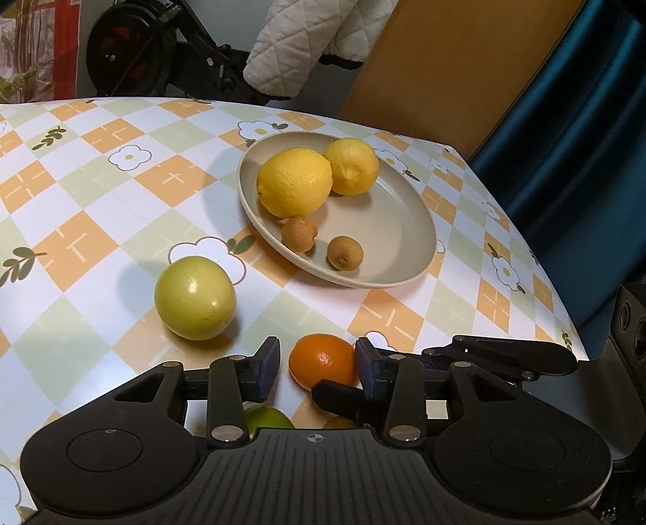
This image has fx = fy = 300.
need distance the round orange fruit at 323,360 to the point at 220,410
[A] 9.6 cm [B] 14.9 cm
[A]
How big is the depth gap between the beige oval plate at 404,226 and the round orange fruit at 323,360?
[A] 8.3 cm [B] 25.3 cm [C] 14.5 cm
[C]
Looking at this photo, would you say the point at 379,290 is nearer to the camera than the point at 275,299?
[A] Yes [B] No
[B]
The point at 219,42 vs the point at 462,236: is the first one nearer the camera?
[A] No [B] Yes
[A]
